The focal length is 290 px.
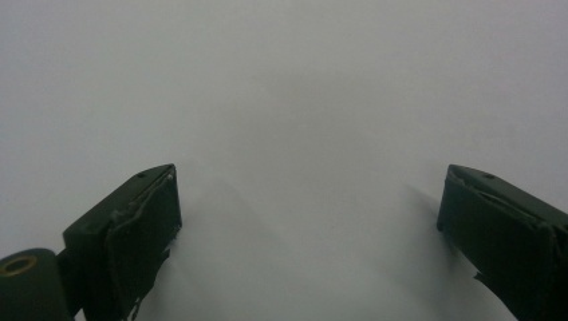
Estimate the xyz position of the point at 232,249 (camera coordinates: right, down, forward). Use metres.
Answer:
(-0.019, 0.032, 0.106)

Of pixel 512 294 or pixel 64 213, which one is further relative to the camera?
pixel 64 213

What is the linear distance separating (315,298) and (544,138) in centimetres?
11.4

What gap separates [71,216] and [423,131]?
143mm

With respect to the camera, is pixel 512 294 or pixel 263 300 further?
pixel 263 300

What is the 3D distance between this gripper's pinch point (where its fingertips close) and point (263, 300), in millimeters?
46

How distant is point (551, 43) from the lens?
0.464ft

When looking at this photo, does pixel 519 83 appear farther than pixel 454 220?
Yes

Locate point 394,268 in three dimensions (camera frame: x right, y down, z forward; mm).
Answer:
(40, 39, 103)

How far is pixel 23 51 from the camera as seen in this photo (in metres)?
0.146

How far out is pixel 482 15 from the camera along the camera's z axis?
0.500 ft

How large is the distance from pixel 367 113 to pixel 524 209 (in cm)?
7.1

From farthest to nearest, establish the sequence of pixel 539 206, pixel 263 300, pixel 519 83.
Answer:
pixel 519 83
pixel 263 300
pixel 539 206

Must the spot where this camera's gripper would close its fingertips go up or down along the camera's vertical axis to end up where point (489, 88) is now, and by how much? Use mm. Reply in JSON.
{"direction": "up", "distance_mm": 38}

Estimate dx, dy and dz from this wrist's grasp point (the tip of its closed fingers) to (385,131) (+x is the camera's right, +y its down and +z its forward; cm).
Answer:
(3.3, -1.8, 0.8)

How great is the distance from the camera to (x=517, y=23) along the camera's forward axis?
0.489ft

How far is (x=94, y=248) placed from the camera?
2.21 inches

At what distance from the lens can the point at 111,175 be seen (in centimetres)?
11.8

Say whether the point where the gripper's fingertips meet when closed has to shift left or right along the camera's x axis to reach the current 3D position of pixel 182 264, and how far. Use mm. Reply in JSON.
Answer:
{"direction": "left", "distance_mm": 45}

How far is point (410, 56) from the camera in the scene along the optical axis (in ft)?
0.454

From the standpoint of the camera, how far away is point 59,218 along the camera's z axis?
0.109 m

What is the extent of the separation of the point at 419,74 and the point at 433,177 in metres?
0.049

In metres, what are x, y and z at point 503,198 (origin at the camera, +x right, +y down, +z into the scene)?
(0.051, 0.009, 0.067)

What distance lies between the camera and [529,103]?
12.5 cm

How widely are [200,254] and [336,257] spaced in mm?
49

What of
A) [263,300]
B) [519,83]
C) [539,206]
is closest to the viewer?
[539,206]

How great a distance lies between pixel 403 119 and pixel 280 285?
0.271 feet
